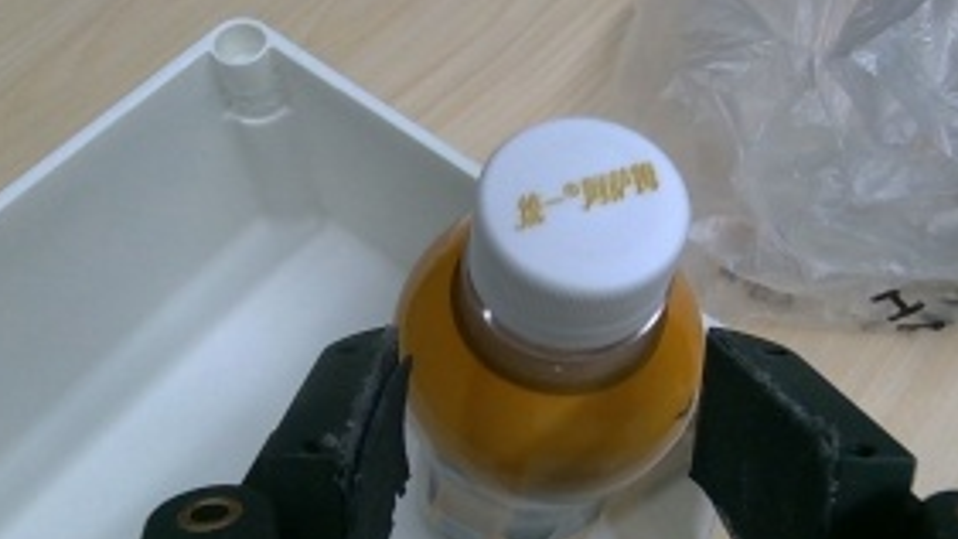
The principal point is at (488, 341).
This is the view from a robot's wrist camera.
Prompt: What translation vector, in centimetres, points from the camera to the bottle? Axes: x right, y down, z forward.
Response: (0.9, -0.2, 10.1)

